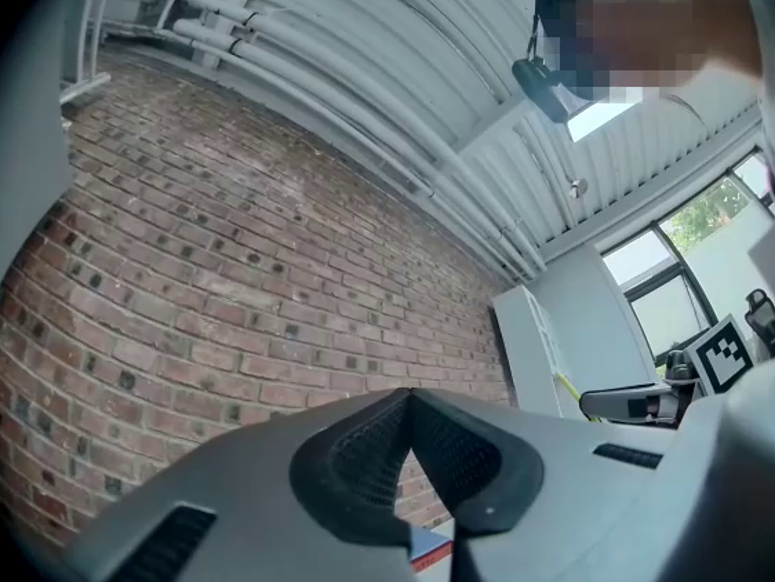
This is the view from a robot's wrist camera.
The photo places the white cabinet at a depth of 1186 mm.
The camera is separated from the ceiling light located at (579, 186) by 1413 mm.
